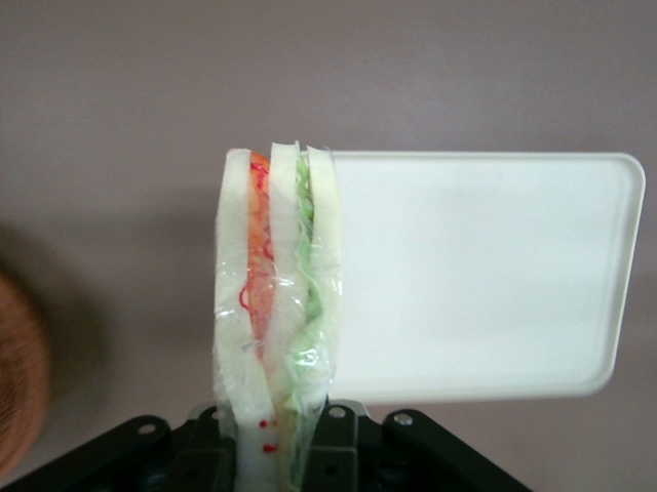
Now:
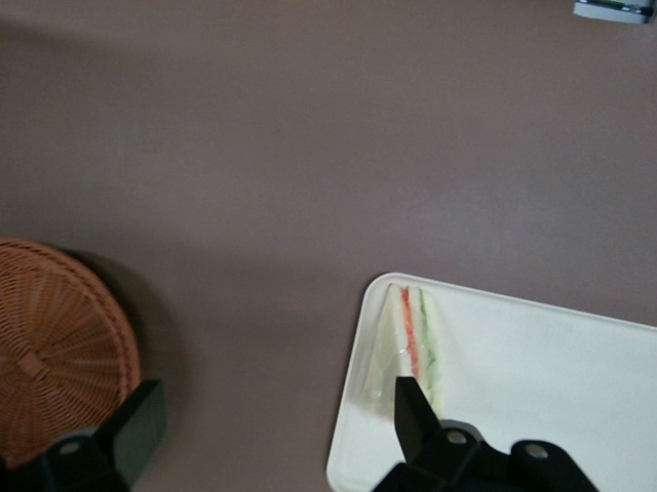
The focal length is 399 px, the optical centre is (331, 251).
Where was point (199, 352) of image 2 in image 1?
[93, 299]
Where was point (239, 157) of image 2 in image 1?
[64, 51]
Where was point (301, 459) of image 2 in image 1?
hidden
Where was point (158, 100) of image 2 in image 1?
out of view
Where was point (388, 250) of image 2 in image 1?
[278, 133]
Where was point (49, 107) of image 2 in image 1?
out of view
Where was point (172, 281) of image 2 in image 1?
[33, 226]
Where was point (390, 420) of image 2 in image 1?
[325, 322]
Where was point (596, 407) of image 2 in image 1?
[533, 257]
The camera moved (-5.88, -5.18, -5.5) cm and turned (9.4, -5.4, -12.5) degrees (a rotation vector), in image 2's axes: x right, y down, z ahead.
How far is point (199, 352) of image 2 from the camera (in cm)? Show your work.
In image 1: (93, 299)
Lens distortion: small
Without the rotation = (93, 299) rotated by (-9.4, 5.4, 12.5) degrees = (125, 315)
Parallax in x = 125 - 199 = -74 px
Pixels from centre = 125 - 331 = -206 px
Depth = (focal length * move right - pixels from centre * move ahead) / parallax = (399 * (-5.88) - (-206) * (-5.5)) / (-74) = (-2346.12 - 1133) / (-74) = -3479.12 / (-74) = 47.0 cm
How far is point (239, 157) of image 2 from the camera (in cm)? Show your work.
In image 1: (64, 51)
Lens distortion: small
Without the rotation = (64, 51) rotated by (-9.4, 5.4, 12.5) degrees = (168, 93)
Parallax in x = 168 - 239 = -71 px
Pixels from centre = 168 - 331 = -163 px
Depth = (focal length * move right - pixels from centre * move ahead) / parallax = (399 * (-5.88) - (-163) * (-5.5)) / (-71) = (-2346.12 - 896.5) / (-71) = -3242.62 / (-71) = 45.7 cm
